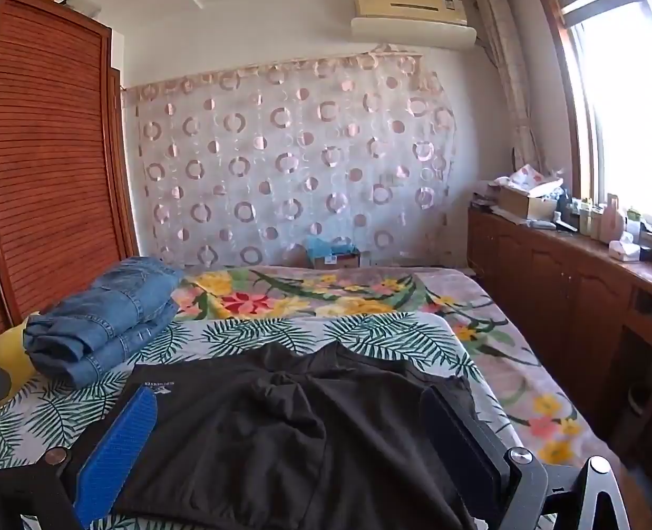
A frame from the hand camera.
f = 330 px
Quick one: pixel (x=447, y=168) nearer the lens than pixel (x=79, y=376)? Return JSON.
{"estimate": false}
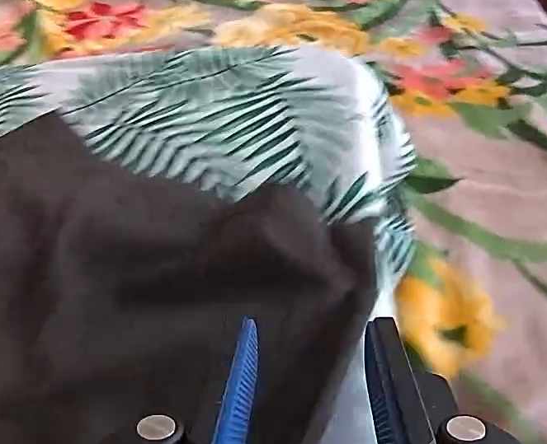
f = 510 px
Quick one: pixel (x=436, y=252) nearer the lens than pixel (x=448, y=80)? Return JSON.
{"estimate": true}
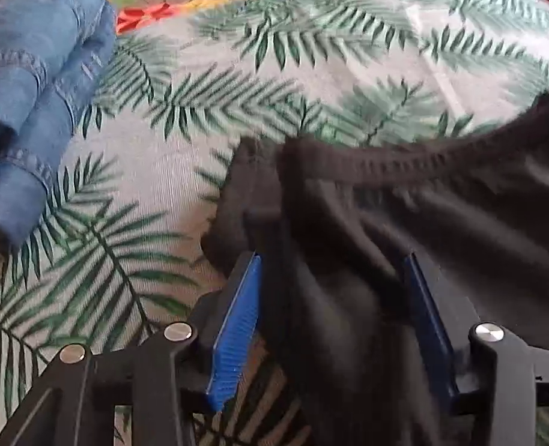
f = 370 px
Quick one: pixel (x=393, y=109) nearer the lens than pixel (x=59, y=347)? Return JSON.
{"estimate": false}
